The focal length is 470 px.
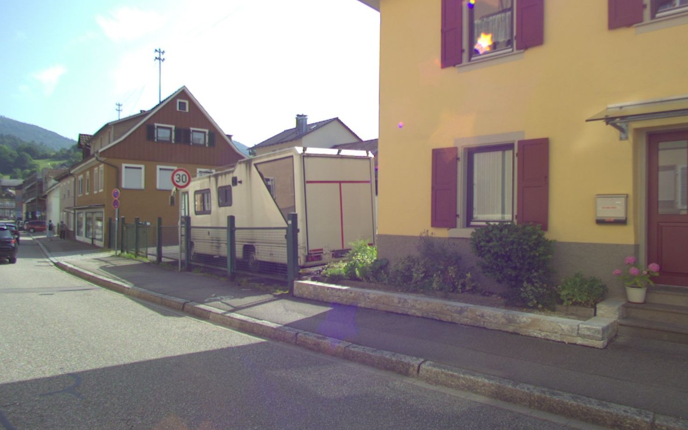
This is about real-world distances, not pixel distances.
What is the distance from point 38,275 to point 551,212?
49.5ft

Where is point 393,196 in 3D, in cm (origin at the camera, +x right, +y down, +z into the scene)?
(94, -34, 885)

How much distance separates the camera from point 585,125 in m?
6.66

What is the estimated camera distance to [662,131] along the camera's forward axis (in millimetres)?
6456

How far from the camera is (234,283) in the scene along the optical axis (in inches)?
429

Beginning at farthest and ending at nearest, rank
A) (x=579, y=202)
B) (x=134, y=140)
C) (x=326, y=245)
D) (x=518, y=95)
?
(x=134, y=140), (x=326, y=245), (x=518, y=95), (x=579, y=202)

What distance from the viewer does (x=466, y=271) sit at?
24.5 ft

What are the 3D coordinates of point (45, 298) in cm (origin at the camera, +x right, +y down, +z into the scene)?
(-627, 169, 978)

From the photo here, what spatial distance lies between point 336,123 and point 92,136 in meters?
23.3

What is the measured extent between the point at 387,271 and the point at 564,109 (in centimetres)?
393

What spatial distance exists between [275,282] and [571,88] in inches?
300

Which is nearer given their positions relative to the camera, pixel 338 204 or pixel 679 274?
pixel 679 274

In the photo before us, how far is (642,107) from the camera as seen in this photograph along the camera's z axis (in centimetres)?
619

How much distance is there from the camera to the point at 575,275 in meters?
6.74

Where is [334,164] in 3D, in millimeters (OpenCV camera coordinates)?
(-229, -1221, 11556)

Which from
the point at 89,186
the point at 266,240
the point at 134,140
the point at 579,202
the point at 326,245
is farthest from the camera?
the point at 89,186

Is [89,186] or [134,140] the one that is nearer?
[134,140]

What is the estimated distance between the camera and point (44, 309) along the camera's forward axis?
8.43 meters

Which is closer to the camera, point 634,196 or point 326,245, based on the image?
point 634,196

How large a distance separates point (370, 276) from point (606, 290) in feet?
12.6

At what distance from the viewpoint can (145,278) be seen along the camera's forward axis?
40.5ft

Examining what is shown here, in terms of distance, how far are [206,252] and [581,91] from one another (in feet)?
40.6

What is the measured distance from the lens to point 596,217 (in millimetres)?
6562
